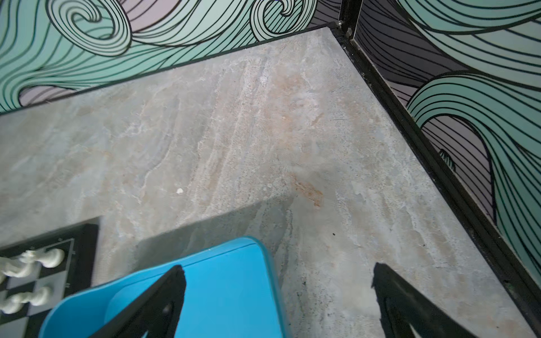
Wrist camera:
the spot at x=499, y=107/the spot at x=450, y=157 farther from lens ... the spot at x=450, y=157
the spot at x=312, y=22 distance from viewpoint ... 42.1 centimeters
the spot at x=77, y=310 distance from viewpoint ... 17.0 centimeters
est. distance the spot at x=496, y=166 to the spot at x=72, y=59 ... 70.1 centimeters
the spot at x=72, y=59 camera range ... 36.2 centimeters
